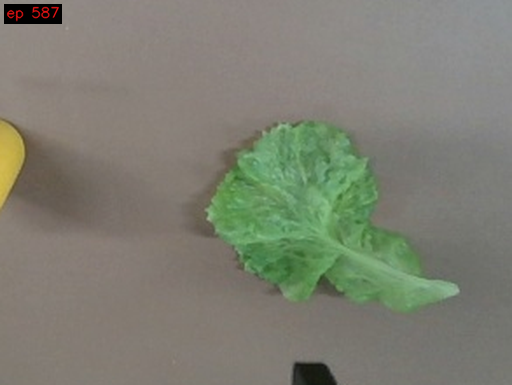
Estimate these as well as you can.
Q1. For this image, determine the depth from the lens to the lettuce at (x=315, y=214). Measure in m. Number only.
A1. 0.470

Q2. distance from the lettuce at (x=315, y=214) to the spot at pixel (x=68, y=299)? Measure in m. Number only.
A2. 0.186

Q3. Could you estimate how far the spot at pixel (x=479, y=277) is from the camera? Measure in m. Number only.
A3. 0.529

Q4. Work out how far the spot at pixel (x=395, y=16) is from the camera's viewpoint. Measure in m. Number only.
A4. 0.460

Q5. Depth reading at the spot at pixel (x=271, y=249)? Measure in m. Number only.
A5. 0.489

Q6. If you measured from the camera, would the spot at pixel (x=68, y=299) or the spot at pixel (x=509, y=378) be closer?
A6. spot at pixel (x=68, y=299)

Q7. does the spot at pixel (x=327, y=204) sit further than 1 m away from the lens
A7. no

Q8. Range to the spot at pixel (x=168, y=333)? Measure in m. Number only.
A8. 0.505

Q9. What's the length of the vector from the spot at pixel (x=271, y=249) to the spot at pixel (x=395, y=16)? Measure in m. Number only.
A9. 0.179

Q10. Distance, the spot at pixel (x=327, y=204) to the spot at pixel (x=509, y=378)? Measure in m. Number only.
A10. 0.213

